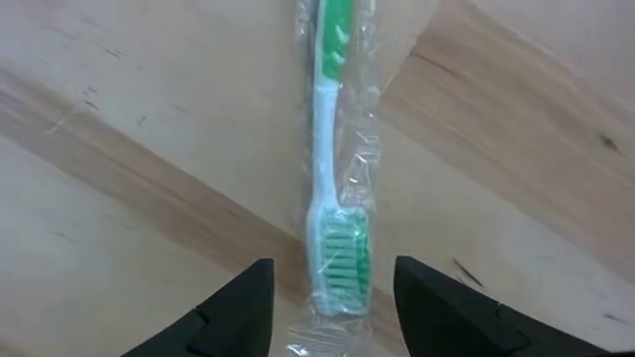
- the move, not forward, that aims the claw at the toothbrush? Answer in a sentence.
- Pointing the fingers straight at the toothbrush calls for a shift of 1 millimeter to the left and 14 millimeters up.
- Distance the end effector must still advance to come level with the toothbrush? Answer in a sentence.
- Moving straight along its axis, the tool tip reaches the level of the toothbrush after 7 millimeters.
